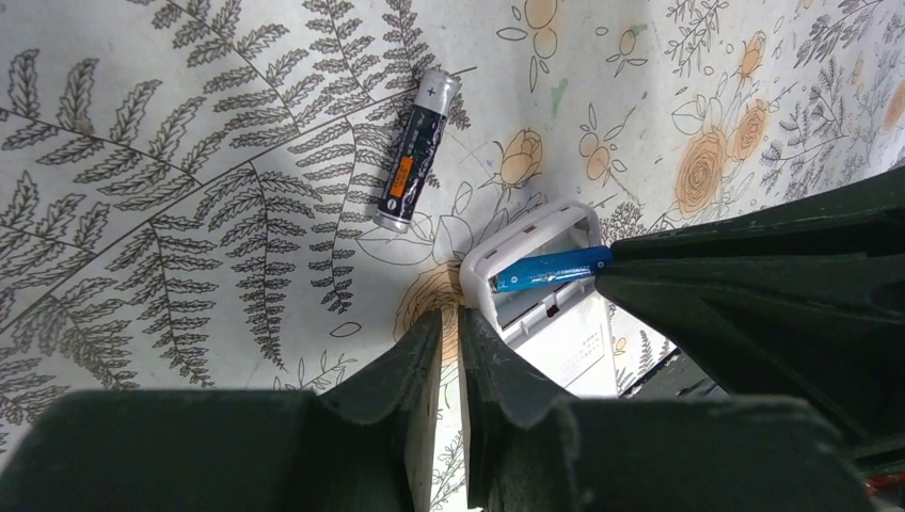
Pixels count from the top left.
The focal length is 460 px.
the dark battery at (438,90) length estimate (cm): 4
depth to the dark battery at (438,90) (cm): 11
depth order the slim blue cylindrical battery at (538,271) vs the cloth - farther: slim blue cylindrical battery
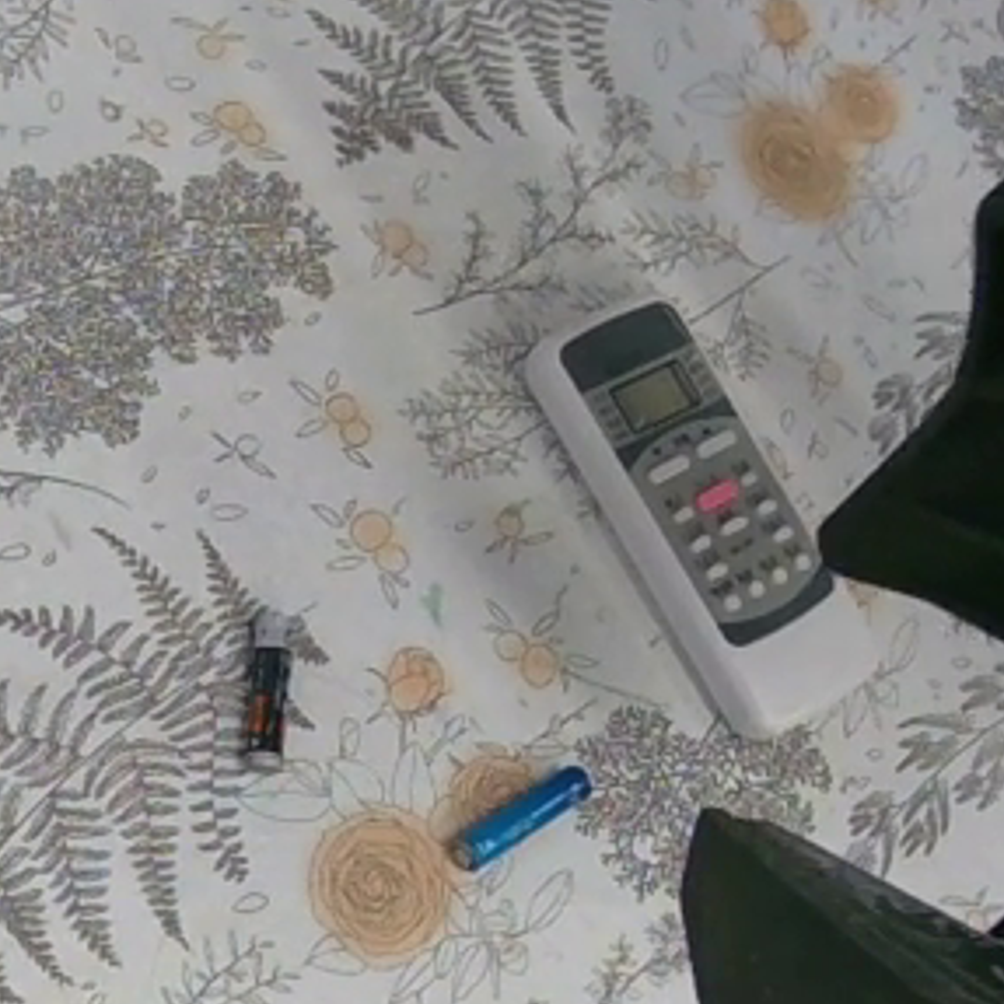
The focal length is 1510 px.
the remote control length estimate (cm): 13
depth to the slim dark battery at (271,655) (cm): 39
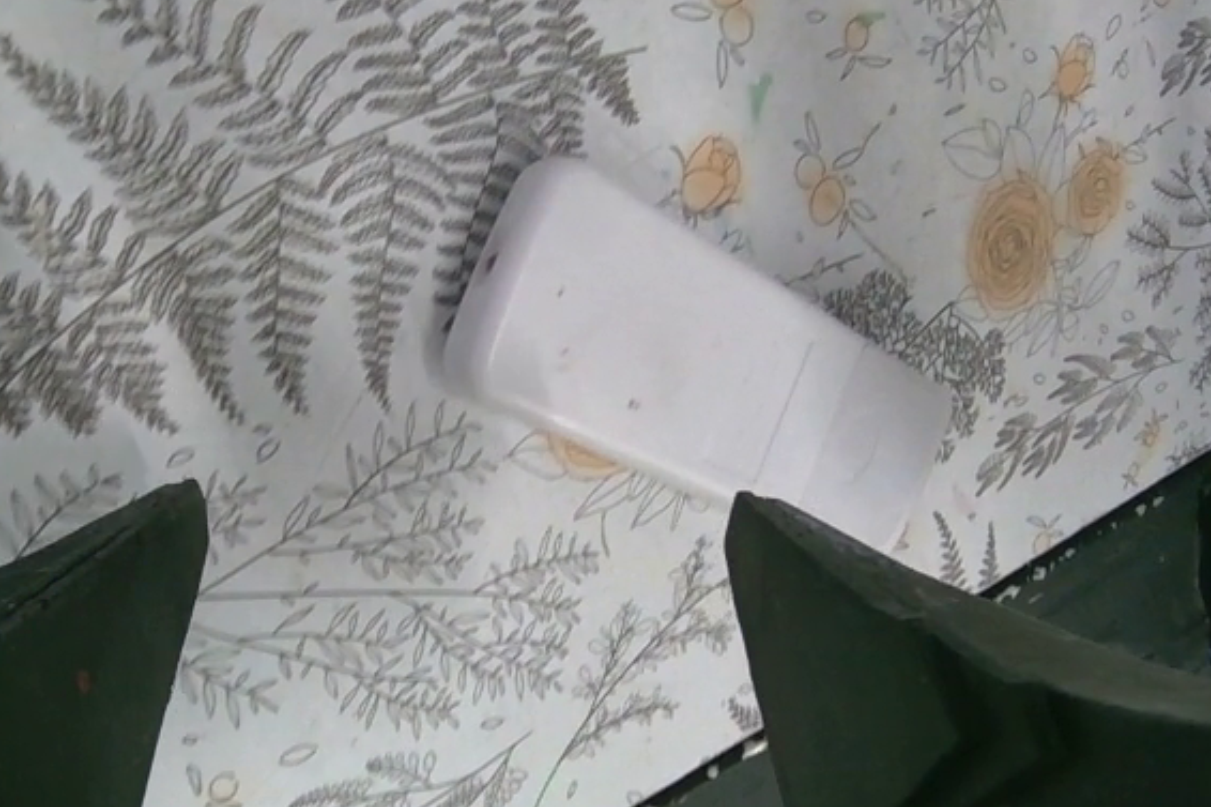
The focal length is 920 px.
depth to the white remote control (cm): 19
